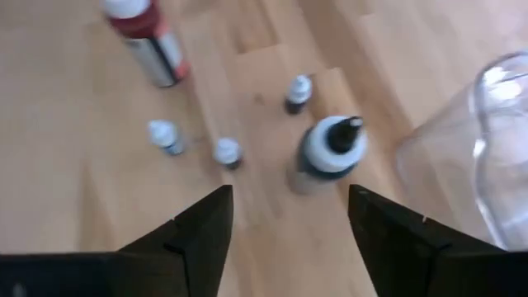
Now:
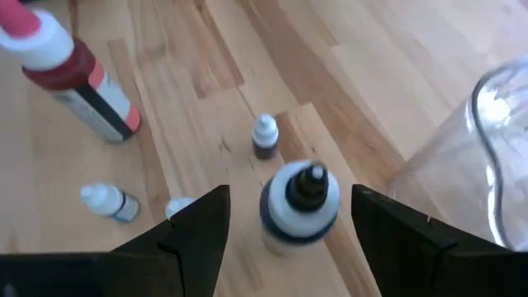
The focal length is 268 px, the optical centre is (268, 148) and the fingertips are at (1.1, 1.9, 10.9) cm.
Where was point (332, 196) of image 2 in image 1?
[359, 144]
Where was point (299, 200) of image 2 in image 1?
[336, 142]
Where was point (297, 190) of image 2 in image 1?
[336, 134]
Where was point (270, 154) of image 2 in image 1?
[298, 110]
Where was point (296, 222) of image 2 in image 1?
[328, 159]
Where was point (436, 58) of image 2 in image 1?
[459, 34]
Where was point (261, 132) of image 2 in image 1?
[295, 89]
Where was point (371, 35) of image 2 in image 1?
[401, 6]
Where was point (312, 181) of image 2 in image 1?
[350, 128]
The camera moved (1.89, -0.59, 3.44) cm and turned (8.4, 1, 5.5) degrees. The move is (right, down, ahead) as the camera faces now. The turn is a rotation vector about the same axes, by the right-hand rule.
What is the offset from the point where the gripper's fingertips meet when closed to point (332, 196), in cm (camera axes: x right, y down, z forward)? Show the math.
In image 1: (359, 144)
Lens distortion: small
Corrected for the turn = (359, 144) rotated by (-8.4, -1, -5.5) degrees = (355, 175)
Parallax in x = 355 − 332 = 23 px
Pixels from centre = 355 − 268 = 87 px
Depth = (focal length × move right − pixels from centre × move ahead) / parallax = (268 × 1.89 − 87 × 3.44) / 23 = (506.52 − 299.28) / 23 = 207.24 / 23 = 9.0 cm
Right of the camera = (x − centre x) × depth / focal length = (332 − 268) × 9.0 / 268 = 2.1 cm
Down from the camera = (y − centre y) × depth / focal length = (196 − 148) × 9.0 / 268 = 1.6 cm
From the fingertips = (right, down, depth) − fingertips = (2.1, 1.6, 9.0) − (1.1, 1.9, 10.9) = (1.0, -0.3, -1.9) cm
If I closed now, would that point be between the fingertips? yes
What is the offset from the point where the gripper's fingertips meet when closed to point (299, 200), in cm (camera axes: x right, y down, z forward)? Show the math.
In image 1: (336, 142)
Lens distortion: small
Corrected for the turn = (336, 142) rotated by (-8.4, -1, -5.5) degrees = (332, 175)
Parallax in x = 332 − 299 = 33 px
Pixels from centre = 332 − 268 = 64 px
Depth = (focal length × move right − pixels from centre × move ahead) / parallax = (268 × 1.89 − 64 × 3.44) / 33 = (506.52 − 220.16) / 33 = 286.36 / 33 = 8.7 cm
Right of the camera = (x − centre x) × depth / focal length = (299 − 268) × 8.7 / 268 = 1.0 cm
Down from the camera = (y − centre y) × depth / focal length = (200 − 148) × 8.7 / 268 = 1.7 cm
From the fingertips = (right, down, depth) − fingertips = (1.0, 1.7, 8.7) − (1.1, 1.9, 10.9) = (-0.1, -0.2, -2.2) cm
If I closed now, would that point be between the fingertips? yes
